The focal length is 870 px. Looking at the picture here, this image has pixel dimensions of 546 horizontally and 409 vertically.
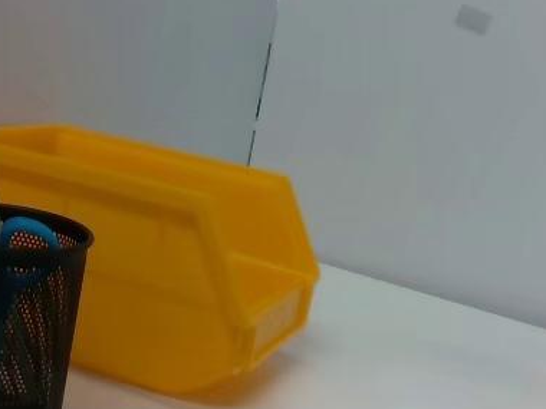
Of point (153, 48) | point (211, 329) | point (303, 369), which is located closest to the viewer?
point (211, 329)

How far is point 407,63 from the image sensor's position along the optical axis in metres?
0.856

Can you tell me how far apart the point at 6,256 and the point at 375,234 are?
1.889 feet

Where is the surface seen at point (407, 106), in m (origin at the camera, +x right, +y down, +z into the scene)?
(0.131, -0.096, 0.861)

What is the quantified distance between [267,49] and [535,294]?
356 millimetres

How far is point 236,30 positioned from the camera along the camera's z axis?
84.0 cm

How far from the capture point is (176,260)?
0.472 metres

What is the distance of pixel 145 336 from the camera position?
489 millimetres

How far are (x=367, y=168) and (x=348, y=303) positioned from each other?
0.169 metres

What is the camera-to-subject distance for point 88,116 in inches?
26.35

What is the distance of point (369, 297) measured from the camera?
0.800 metres

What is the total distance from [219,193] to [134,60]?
17.3cm

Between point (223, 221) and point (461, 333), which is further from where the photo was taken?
point (461, 333)

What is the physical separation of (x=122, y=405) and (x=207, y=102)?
0.409m

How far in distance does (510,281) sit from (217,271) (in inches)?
18.02

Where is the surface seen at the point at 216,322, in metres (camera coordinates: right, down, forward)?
(-0.031, 0.063, 0.471)

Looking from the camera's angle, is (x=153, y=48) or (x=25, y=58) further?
(x=153, y=48)

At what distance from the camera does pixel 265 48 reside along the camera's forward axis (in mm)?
903

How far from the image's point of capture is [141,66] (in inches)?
28.19

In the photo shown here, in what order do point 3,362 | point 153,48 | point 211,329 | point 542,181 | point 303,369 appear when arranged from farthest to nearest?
point 542,181
point 153,48
point 303,369
point 211,329
point 3,362

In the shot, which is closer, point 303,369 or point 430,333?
point 303,369

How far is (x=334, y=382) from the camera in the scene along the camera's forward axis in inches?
22.56

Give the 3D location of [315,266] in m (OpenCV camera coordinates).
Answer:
(0.028, 0.041, 0.587)
